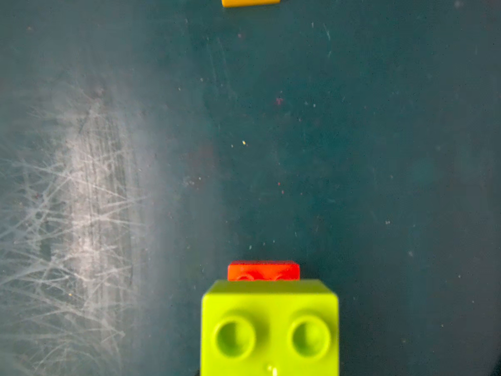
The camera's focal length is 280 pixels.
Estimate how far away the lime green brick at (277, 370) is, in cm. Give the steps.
Actual size ~ 3.2 cm
Edge pixels: (200, 372), (338, 370)
Size in the image = sqrt((338 - 200)**2 + (372 - 370)**2) = 138 px
Depth = focal length * actual size / size in the image = 280 * 3.2 / 138 = 6.5 cm
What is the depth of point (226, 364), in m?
0.064
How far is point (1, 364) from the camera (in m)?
0.133
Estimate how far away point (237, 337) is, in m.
0.065
